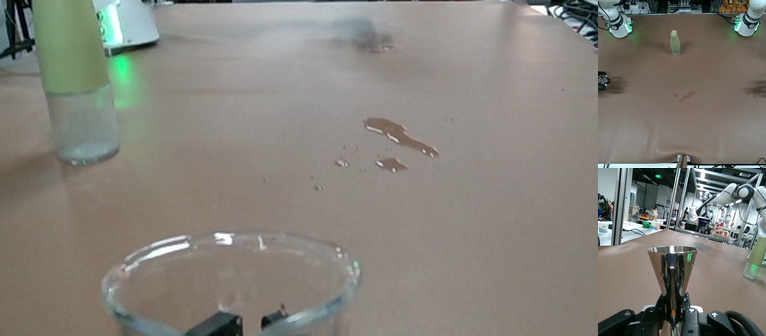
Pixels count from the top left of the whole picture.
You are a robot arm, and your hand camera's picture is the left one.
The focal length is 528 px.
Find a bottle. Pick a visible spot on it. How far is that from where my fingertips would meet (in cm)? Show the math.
Where the fingertips would meet: pixel (256, 319), depth ≈ 16.4 cm
Bottle: pixel (75, 53), depth ≈ 55.6 cm
Forward = object depth - fingertip depth = 55.6 - 16.4 = 39.2 cm
Right of the fingertips ≈ -21.8 cm
Down from the fingertips ≈ -13.8 cm
Total distance = √(forward² + right² + down²) = √(39.2² + (-21.8)² + (-13.8)²) = 46.9 cm
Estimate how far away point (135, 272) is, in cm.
11.9
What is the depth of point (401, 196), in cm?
51.4
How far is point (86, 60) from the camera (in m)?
0.566
